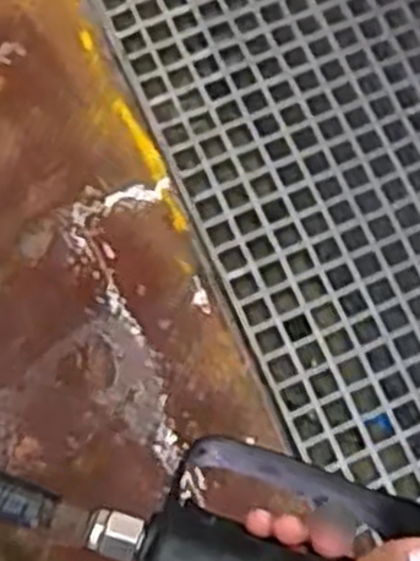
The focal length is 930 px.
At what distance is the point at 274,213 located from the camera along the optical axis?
1166mm

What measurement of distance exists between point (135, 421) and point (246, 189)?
1.054 ft

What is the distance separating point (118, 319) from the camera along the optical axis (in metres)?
1.135

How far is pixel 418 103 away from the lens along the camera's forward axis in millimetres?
1196

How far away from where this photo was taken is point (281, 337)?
113.0 cm

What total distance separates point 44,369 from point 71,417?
0.066 metres

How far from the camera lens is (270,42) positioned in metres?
1.228

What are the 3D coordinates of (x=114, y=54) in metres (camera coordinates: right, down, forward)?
(-0.125, -0.299, 1.247)

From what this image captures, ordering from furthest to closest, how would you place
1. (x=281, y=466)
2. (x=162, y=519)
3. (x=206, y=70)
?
(x=206, y=70) > (x=281, y=466) > (x=162, y=519)

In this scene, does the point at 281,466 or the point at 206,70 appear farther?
the point at 206,70

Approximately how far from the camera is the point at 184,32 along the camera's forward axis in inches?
49.31

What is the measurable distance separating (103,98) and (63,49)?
3.67 inches

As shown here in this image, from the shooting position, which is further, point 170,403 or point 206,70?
point 206,70

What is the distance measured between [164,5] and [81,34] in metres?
0.118

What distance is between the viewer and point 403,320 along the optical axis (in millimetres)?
1113

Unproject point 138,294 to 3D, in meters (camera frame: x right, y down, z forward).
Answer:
(-0.085, 0.017, 1.144)

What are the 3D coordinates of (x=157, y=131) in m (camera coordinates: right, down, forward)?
(-0.067, -0.193, 1.218)

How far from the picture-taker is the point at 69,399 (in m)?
1.096

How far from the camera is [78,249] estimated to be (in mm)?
1164

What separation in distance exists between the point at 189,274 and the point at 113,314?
103 millimetres

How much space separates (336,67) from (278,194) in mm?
195

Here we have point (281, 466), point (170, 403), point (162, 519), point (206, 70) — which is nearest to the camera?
point (162, 519)
